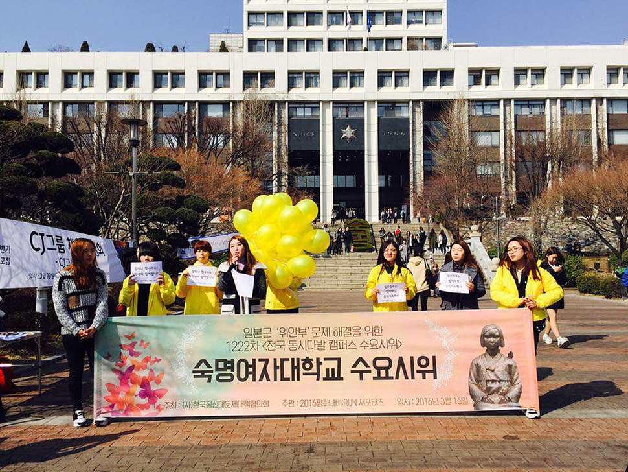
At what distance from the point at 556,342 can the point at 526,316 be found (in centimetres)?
611

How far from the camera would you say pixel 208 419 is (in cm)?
628

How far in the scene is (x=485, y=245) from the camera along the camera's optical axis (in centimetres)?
4216

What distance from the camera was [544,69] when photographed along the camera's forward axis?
60.3 metres

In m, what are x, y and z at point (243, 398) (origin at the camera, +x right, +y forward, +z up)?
(-0.78, 6.16, -1.80)

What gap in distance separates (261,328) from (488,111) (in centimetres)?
5909

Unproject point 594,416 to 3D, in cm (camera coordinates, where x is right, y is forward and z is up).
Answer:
(313, 618, -201)

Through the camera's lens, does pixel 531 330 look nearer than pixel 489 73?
Yes

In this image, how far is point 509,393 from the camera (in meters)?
6.18

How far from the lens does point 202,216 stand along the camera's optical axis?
28.4 meters

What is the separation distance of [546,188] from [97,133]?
36115 millimetres

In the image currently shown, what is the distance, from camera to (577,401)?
6844mm

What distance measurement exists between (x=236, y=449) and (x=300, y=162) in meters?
57.6

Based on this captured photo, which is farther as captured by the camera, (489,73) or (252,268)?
(489,73)

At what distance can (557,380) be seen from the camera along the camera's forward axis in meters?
7.96

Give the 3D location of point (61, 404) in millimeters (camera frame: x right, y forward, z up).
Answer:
(-3186, 6988, -2117)

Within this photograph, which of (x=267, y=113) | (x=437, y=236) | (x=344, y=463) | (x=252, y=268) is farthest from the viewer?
(x=267, y=113)

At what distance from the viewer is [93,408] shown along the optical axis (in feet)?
20.5

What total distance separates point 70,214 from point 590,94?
188ft

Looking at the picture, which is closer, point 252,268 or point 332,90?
point 252,268

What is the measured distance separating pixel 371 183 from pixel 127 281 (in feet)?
177

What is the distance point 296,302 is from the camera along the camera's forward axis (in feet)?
25.9

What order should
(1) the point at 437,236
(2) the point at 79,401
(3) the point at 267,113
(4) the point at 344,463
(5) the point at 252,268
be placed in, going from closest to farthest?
1. (4) the point at 344,463
2. (2) the point at 79,401
3. (5) the point at 252,268
4. (1) the point at 437,236
5. (3) the point at 267,113
